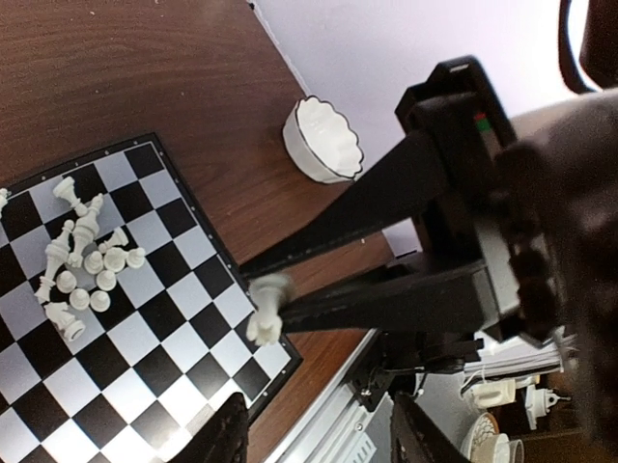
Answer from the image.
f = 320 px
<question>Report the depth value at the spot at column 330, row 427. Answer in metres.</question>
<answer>0.337 metres</answer>
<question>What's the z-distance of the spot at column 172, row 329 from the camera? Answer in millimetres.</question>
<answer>240 millimetres</answer>
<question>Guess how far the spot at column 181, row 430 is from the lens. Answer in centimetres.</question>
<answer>21.2 centimetres</answer>
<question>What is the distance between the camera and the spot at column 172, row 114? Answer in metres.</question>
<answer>0.322 metres</answer>
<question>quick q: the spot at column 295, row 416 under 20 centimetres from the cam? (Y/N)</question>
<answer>N</answer>
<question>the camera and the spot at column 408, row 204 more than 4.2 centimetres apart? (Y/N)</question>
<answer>Y</answer>
